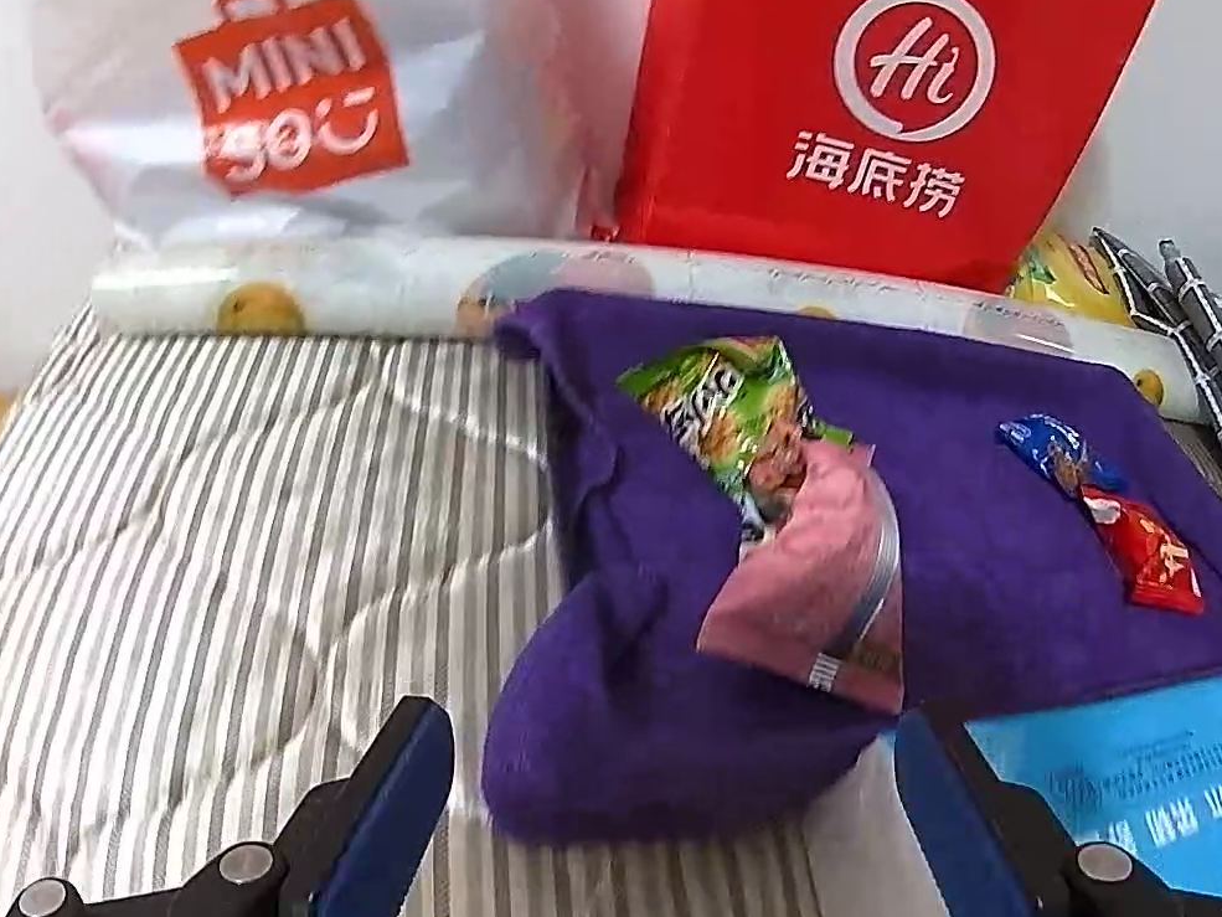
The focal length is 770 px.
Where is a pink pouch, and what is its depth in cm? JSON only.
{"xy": [808, 604], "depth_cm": 20.9}
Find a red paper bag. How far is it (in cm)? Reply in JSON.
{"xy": [890, 39], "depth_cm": 29.8}
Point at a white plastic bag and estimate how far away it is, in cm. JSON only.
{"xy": [290, 16], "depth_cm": 21.6}
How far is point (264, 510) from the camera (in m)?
0.241
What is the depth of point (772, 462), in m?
0.258
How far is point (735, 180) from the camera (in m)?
0.353
